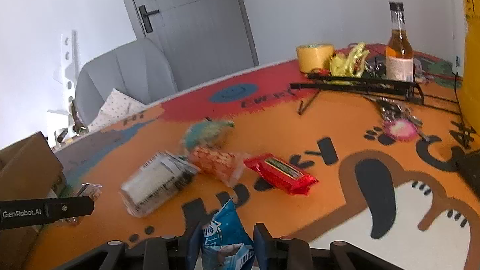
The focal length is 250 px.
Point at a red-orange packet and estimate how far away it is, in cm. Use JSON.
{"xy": [280, 173], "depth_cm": 21.4}
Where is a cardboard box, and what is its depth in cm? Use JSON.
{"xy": [23, 170], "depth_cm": 24.9}
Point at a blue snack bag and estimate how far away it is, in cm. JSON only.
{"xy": [228, 254], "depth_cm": 11.9}
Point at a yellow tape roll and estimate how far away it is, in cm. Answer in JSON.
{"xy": [313, 56], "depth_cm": 43.0}
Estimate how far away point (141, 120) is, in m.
0.481
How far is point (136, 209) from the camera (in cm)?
23.1
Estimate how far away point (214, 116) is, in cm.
39.5
